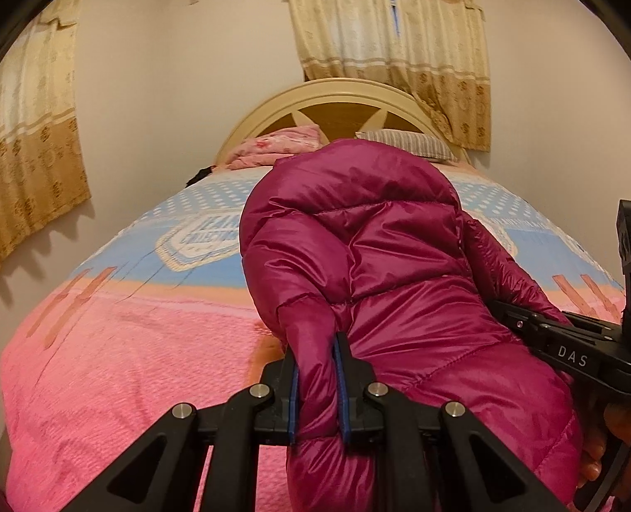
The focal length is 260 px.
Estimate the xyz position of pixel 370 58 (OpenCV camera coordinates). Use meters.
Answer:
(0.365, -1.326, 1.294)

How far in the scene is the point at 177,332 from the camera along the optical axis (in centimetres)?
30.0

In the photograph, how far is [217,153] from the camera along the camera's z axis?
1.77 m

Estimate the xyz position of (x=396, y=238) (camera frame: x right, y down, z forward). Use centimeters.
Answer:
(5.0, -1.1, 15.2)

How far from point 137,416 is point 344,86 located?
1.82m

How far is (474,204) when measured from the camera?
69.4 cm

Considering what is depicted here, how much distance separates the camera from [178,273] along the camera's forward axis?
43.2 centimetres

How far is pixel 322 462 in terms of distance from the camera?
6.8 centimetres

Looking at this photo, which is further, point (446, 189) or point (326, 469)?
point (446, 189)

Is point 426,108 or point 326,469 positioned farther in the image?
point 426,108

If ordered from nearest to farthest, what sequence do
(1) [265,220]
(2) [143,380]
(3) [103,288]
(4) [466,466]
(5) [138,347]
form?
(4) [466,466] → (1) [265,220] → (2) [143,380] → (5) [138,347] → (3) [103,288]

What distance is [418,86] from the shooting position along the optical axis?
1346 mm

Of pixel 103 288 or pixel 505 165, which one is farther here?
pixel 505 165

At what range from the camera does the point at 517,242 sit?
0.47 meters

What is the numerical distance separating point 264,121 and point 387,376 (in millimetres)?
1841

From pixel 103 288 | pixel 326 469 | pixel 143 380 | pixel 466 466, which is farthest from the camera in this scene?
pixel 103 288

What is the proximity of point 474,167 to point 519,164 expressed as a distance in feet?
1.38

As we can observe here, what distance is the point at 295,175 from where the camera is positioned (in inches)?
6.61

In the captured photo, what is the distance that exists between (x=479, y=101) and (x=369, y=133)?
2.905 ft

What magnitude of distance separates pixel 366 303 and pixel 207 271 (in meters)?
0.37

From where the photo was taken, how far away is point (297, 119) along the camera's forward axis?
1.56 meters

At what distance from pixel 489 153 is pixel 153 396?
7.047ft

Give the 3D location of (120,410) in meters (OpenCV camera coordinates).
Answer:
(-0.223, 0.171, 0.185)
